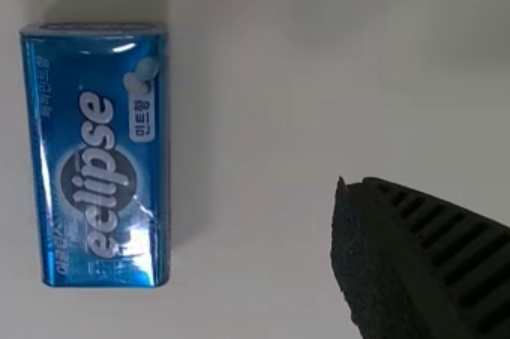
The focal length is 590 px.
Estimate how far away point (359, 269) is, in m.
0.103
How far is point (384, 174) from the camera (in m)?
0.191
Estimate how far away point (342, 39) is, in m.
0.176
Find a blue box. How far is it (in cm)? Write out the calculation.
Pixel: (98, 75)
Opposite edges: (31, 155), (166, 154)
Span in pixels = sqrt((166 - 31)^2 + (155 - 154)^2) = 135 px
Actual span ≈ 3.7 cm
Depth = focal length * actual span / span in pixels = 590 * 3.7 / 135 = 16.2 cm
